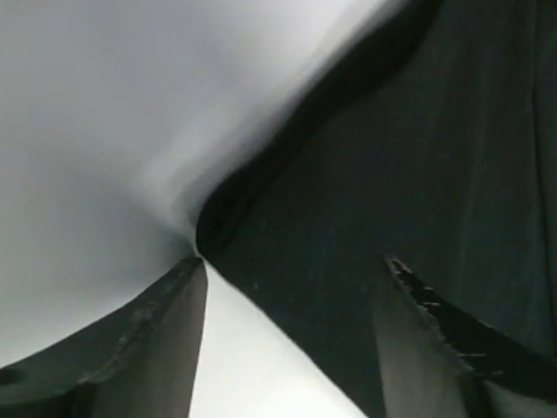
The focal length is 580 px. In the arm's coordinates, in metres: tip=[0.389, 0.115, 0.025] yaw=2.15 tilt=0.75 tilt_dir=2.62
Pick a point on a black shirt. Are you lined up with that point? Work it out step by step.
Black shirt: pixel (479, 139)
Going straight down, the gripper lands at: (242, 234)
Error right in the picture ~ 0.111 m
Error up in the picture ~ -0.006 m (measured parallel to the ground, though from here the point appears above the landing spot)
Picture right, in the arm's axes = (cos(yaw), sin(yaw)) = (cos(2.15), sin(2.15)) = (-0.547, 0.837)
Picture up, in the arm's axes = (-sin(yaw), cos(yaw)) = (-0.837, -0.547)
Move = error right * picture right + error up * picture up = 0.111 * (-0.547, 0.837) + (-0.006) * (-0.837, -0.547) = (-0.056, 0.096) m
Target = tip + move = (0.389, 0.115) + (-0.056, 0.096) = (0.333, 0.211) m
Distance to move = sqrt((-0.056)**2 + 0.096**2) = 0.111 m
Lined up (within 0.02 m)? 0.111 >= 0.02, so no
